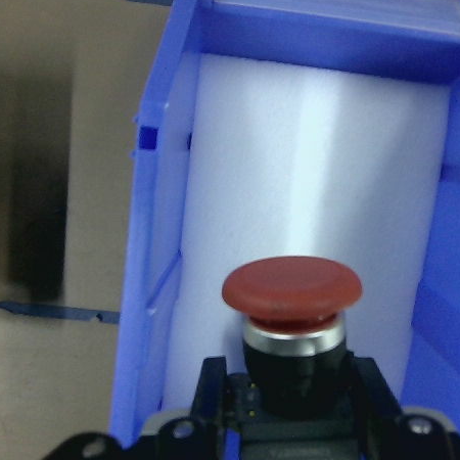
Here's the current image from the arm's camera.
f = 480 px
<question>Length of the straight line joining the white foam at [316, 163] and the red button at [288, 293]?</question>
<answer>20.7 cm</answer>
<question>Please estimate the real-world length of the red button at [288, 293], taking its longest visible dimension.</question>
<answer>4.0 cm</answer>
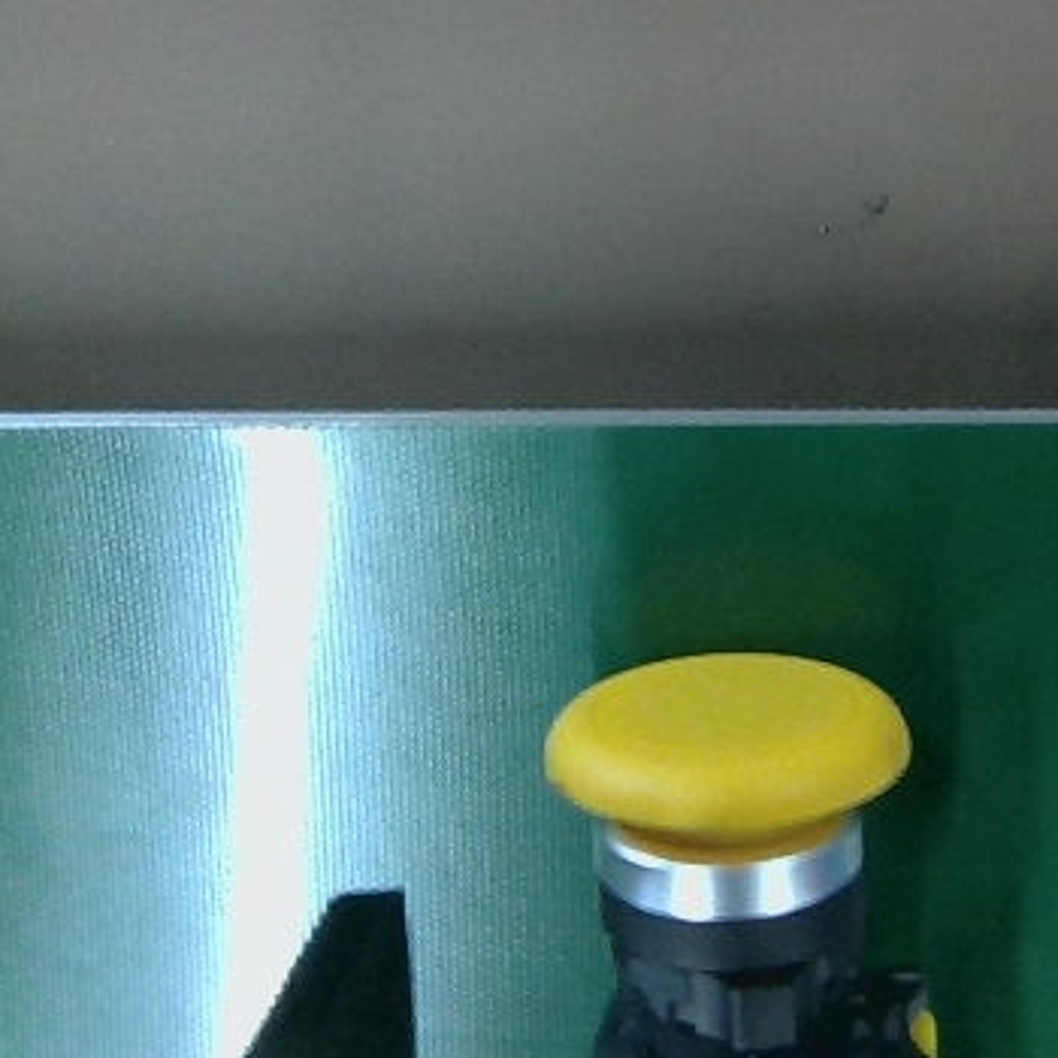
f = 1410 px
<question>Please estimate the real-world length of the yellow button at [714, 745], taking its longest visible dimension.</question>
<answer>4.2 cm</answer>
